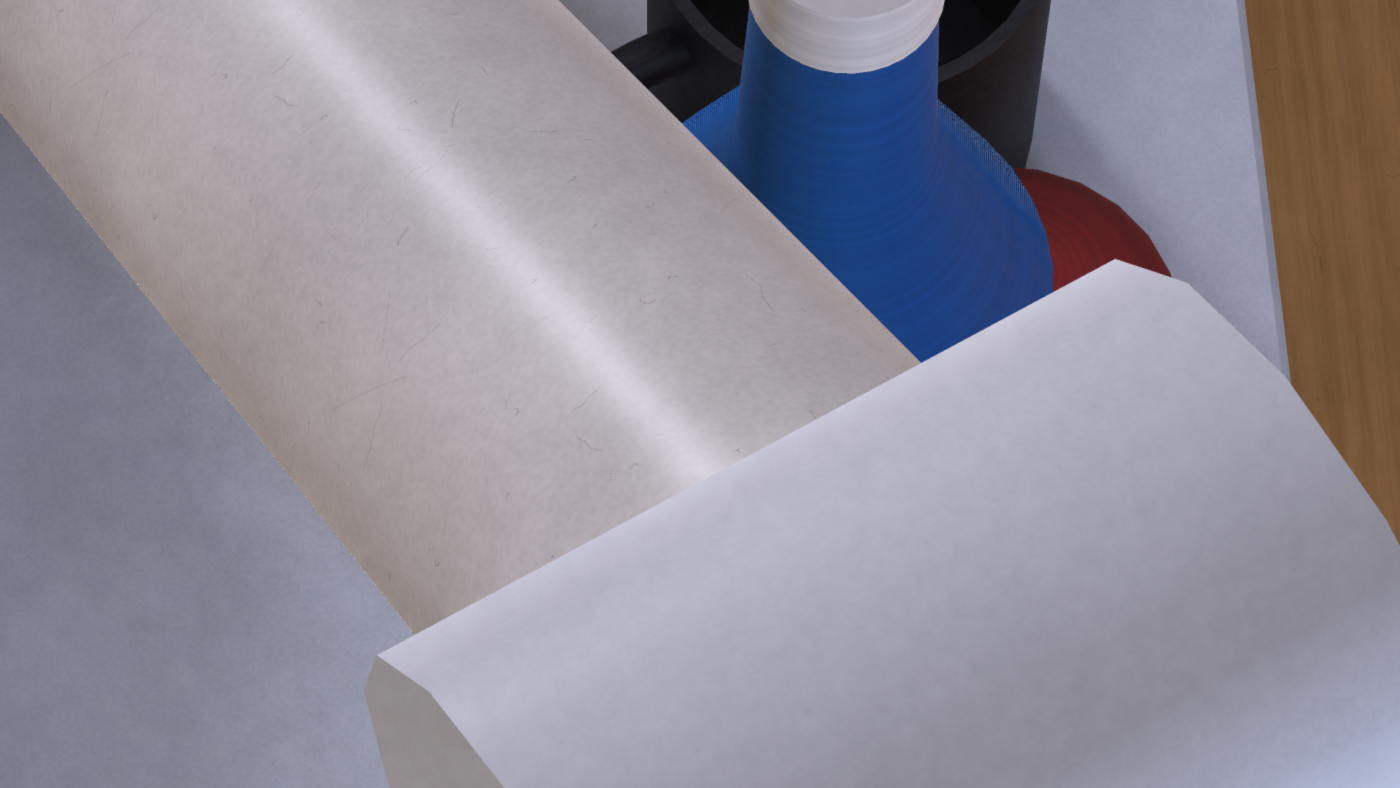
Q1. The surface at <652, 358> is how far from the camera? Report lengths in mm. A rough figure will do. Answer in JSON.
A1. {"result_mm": 555}

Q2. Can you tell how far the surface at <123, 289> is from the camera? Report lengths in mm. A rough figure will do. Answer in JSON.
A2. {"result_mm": 1158}

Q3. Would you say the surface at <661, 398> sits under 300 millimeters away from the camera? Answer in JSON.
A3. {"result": false}

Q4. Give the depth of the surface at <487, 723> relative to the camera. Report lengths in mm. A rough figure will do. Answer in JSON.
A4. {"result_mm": 506}

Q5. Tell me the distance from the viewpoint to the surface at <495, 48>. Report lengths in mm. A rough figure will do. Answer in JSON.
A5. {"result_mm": 608}

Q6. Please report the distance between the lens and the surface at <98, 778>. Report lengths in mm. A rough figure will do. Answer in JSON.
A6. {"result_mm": 1112}

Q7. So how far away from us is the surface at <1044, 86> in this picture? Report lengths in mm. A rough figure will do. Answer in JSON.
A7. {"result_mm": 1181}

